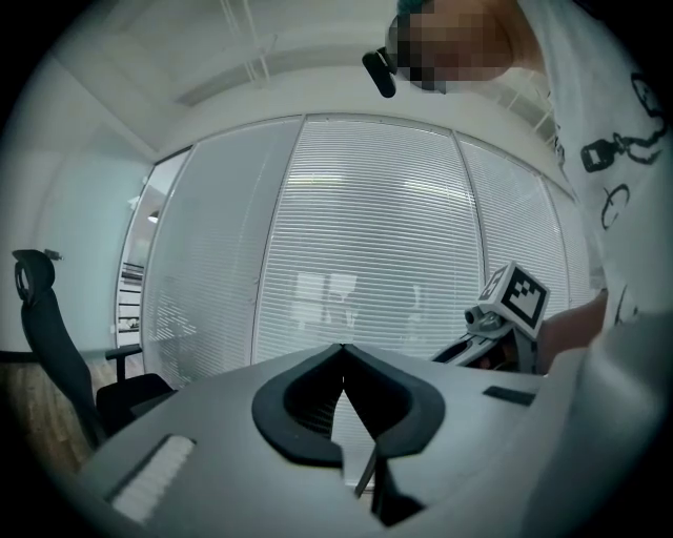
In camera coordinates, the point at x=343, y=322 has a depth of 25.7 in.
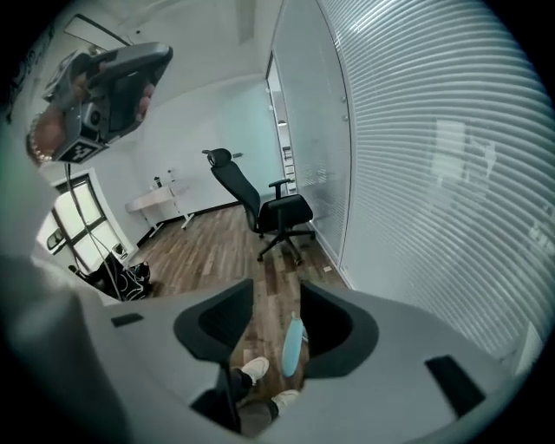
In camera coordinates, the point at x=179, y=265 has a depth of 54.2 in.
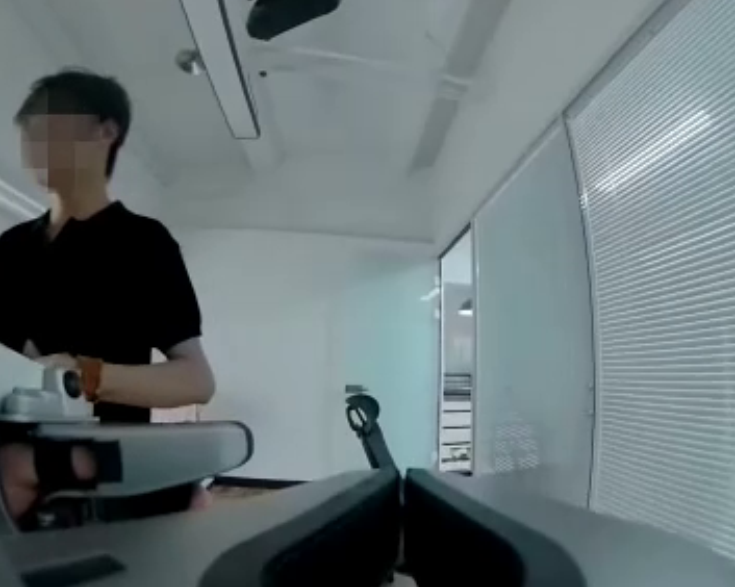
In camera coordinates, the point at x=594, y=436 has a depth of 34.5 in.
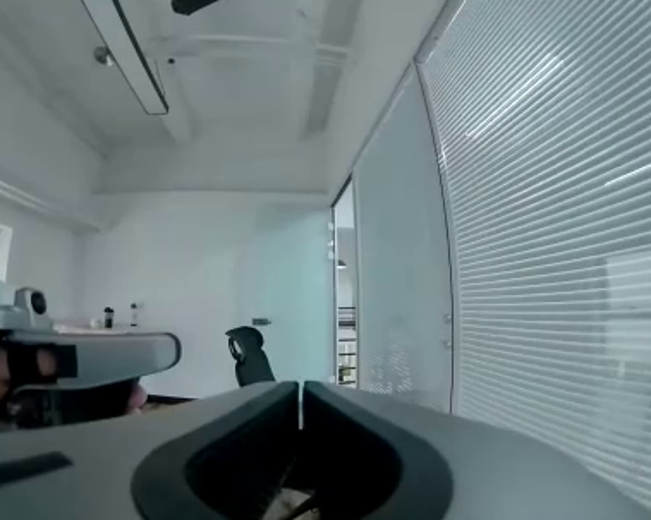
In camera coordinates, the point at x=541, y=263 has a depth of 21.6 in.
